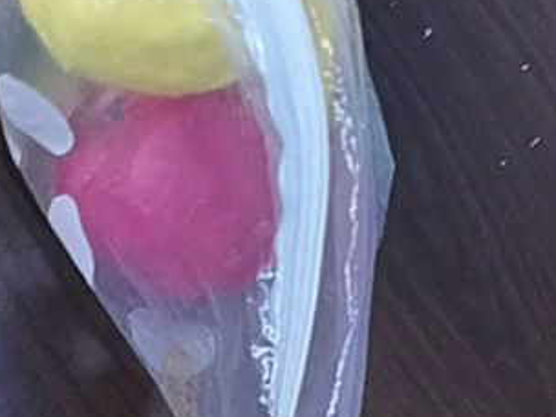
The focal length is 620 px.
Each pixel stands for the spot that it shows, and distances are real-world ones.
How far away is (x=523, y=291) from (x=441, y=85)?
154mm

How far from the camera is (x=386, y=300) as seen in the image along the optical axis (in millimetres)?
376

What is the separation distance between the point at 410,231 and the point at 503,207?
0.252 ft

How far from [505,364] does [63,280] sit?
0.29m

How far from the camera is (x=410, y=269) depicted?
0.38 metres

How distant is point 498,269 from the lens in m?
0.40

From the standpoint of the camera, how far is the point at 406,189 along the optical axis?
39.1 cm

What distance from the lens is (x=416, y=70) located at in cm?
40.8

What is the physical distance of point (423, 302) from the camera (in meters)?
0.38

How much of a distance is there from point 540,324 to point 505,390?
0.175 ft

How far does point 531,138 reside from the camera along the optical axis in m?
0.43

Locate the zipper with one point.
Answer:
[302,132]

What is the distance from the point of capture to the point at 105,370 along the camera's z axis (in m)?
0.33

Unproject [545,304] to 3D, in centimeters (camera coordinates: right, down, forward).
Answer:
(18.8, 7.1, 40.9)

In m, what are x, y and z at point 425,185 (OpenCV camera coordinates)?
(0.095, -0.014, 0.396)
